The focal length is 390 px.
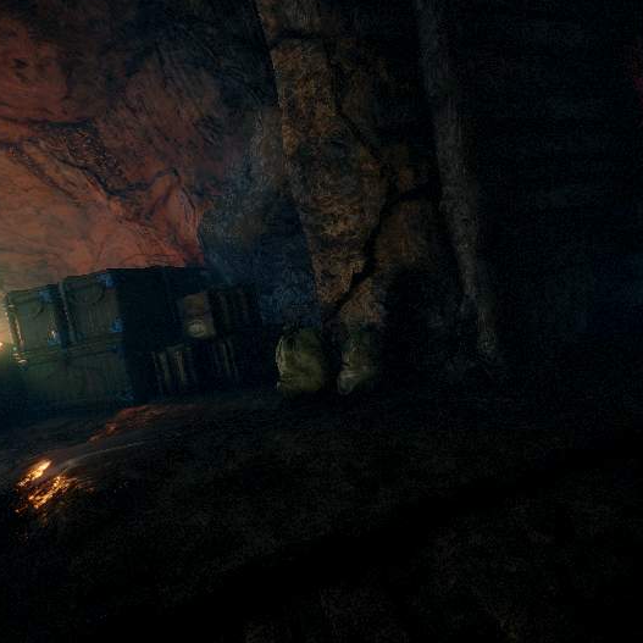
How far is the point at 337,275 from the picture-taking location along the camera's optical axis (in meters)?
3.61

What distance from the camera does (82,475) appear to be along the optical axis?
8.53 ft

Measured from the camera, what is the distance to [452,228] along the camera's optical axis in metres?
2.94

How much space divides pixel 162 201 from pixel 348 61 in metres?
6.29

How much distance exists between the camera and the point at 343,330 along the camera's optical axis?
3686 millimetres

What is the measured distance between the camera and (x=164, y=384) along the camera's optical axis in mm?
5327

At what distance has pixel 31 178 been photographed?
8.16 metres

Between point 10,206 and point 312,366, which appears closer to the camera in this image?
point 312,366

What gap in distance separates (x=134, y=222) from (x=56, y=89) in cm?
260

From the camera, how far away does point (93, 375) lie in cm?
546

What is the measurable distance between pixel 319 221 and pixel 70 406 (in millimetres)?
4565

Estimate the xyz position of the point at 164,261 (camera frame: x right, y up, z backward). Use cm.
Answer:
(-357, 138, -908)

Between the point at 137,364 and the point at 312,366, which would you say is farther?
the point at 137,364

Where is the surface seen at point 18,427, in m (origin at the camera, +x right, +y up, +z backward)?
(-3.91, -1.37, -5.31)

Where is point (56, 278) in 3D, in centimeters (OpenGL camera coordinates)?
(-644, 106, -986)

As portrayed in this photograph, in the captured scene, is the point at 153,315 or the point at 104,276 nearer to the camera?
the point at 104,276

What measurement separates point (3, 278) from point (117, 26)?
664 centimetres

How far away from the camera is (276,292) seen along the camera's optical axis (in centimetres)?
706

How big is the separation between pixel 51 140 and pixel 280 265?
16.3 ft

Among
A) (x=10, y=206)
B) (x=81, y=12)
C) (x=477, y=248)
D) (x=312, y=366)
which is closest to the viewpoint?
(x=477, y=248)

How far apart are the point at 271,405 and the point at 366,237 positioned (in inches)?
69.7

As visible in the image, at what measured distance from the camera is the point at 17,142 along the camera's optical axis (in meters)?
7.51

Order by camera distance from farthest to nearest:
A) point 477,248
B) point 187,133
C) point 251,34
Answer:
point 187,133 > point 251,34 > point 477,248
